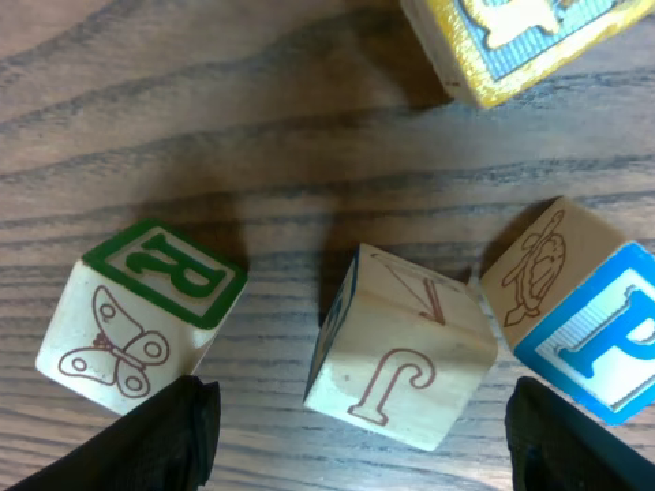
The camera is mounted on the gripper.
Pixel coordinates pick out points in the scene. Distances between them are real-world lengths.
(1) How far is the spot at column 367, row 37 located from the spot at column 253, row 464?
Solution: approx. 0.127 m
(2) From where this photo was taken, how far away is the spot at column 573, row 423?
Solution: approx. 0.070 m
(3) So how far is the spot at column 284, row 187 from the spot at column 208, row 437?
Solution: approx. 0.059 m
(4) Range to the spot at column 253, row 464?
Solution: approx. 0.141 m
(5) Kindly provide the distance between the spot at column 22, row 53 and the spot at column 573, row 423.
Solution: approx. 0.136 m
